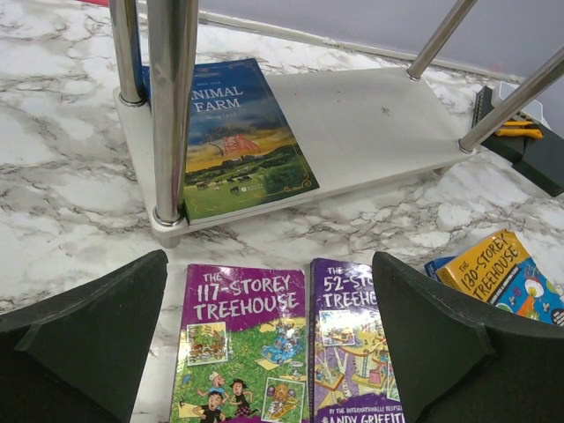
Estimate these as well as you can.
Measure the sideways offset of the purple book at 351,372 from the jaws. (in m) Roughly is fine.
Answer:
It's 0.08 meters right.
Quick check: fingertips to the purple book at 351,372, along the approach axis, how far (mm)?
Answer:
About 27 millimeters.
